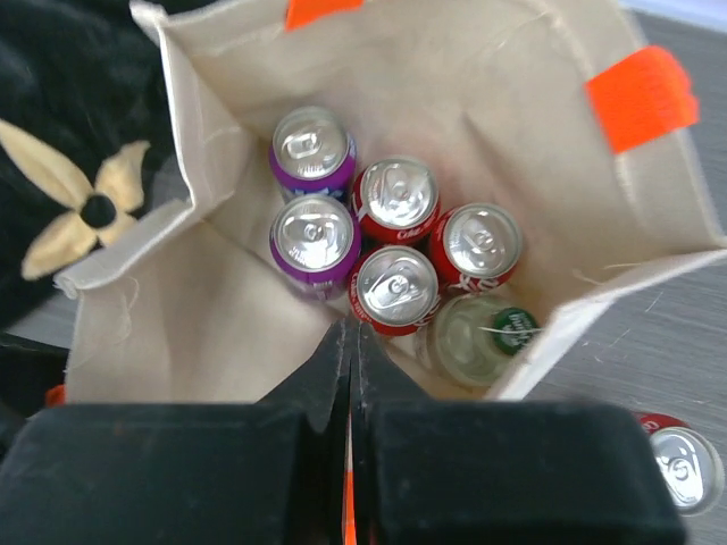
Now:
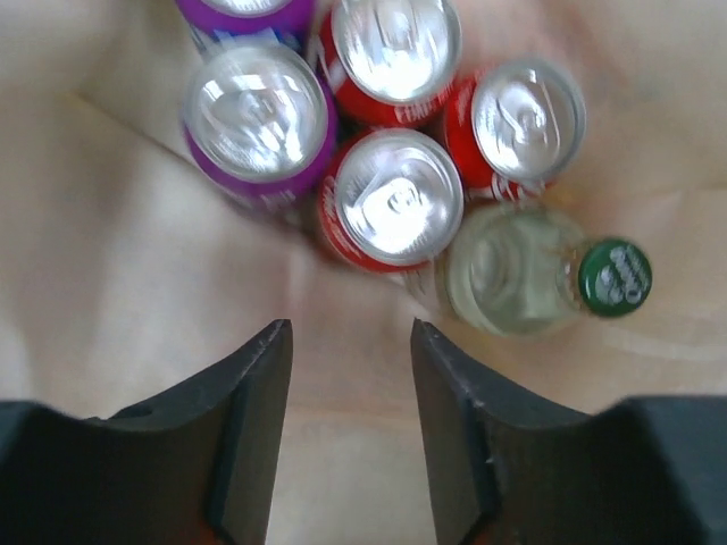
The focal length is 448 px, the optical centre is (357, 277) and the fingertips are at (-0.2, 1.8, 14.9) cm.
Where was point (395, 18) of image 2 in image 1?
[397, 182]
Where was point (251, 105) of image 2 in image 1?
[310, 229]
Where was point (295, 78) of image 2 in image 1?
[337, 214]
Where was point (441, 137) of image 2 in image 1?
[426, 251]
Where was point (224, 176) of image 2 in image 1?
[291, 269]
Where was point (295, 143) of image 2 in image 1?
[335, 251]
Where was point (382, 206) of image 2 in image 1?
[386, 290]
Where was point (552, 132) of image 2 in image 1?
[498, 246]
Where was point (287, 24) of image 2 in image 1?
[335, 185]
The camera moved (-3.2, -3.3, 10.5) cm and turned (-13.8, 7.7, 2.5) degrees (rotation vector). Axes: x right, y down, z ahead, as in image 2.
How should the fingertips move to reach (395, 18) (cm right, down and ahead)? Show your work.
Match in image 1: (397, 182)
Lens distortion: small
With the camera's turn undone = (397, 182) rotated by (13.8, -7.7, -2.5) degrees = (330, 60)
Parallax in x = 330 - 395 = -65 px
Pixels from centre = 330 - 357 = -27 px
Depth = (focal length * move right - pixels from centre * move ahead) / parallax = (448 * (-3.2) - (-27) * 10.5) / (-65) = (-1433.6 - (-283.5)) / (-65) = -1150.1 / (-65) = 17.7 cm
Right of the camera: about 1.5 cm
Down from the camera: about -10.4 cm
From the fingertips = (right, down, depth) - fingertips = (1.5, -10.4, 17.7) - (-0.2, 1.8, 14.9) = (1.7, -12.2, 2.8) cm
Between the fingers? no
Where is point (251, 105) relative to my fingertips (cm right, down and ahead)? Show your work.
Match in image 1: (310, 229)
Lens distortion: small, but the point shifts too little to triangulate reliably
Estimated depth: about 17.4 cm
Right of the camera = (x - centre x) * depth / focal length = (251 - 357) * 17.4 / 448 = -4.1 cm
Down from the camera = (y - centre y) * depth / focal length = (105 - 277) * 17.4 / 448 = -6.7 cm
From the fingertips = (right, down, depth) - fingertips = (-4.1, -6.7, 17.4) - (-0.2, 1.8, 14.9) = (-3.9, -8.5, 2.5) cm
Between the fingers? no
